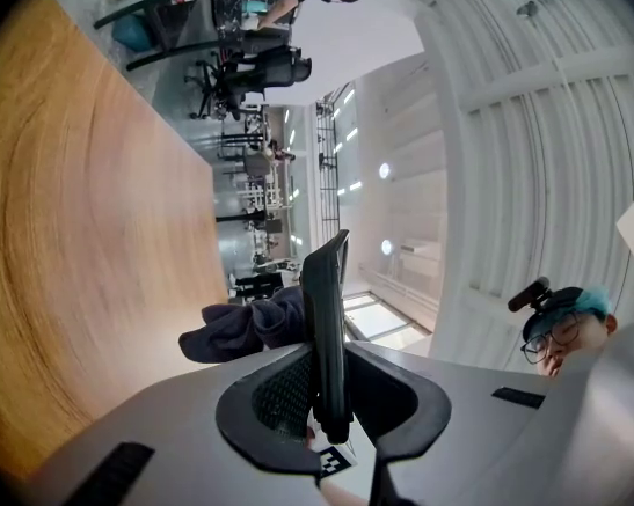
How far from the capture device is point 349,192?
6.87 m

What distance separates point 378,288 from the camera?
6.58m

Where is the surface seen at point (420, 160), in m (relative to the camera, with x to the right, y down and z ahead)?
(3.377, -3.112, 4.909)

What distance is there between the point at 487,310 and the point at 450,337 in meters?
0.61

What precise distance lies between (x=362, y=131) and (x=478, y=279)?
6.84 metres

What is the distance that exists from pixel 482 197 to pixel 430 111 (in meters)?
5.18

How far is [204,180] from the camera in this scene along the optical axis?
69.4 centimetres

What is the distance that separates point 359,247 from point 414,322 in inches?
146.64

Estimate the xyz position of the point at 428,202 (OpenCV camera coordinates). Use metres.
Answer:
(3.488, -1.636, 4.848)

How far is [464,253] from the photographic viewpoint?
1388mm

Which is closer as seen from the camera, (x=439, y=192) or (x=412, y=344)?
(x=412, y=344)

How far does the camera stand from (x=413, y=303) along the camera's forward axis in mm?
4985

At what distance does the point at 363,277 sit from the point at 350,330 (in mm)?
3269

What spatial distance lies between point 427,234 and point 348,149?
4481 millimetres

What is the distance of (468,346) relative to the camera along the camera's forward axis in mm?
1462

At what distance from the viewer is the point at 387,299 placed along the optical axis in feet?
19.99

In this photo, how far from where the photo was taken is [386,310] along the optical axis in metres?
5.54

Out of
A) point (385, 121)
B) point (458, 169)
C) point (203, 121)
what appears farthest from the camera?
point (385, 121)

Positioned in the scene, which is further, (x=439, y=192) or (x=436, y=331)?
(x=439, y=192)

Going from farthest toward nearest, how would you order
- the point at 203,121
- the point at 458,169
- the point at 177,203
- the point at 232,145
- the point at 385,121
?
the point at 385,121, the point at 232,145, the point at 203,121, the point at 458,169, the point at 177,203

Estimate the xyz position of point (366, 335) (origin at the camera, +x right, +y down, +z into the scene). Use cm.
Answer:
(134.8, 225.6, 441.2)

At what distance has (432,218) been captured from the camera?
474.3 cm
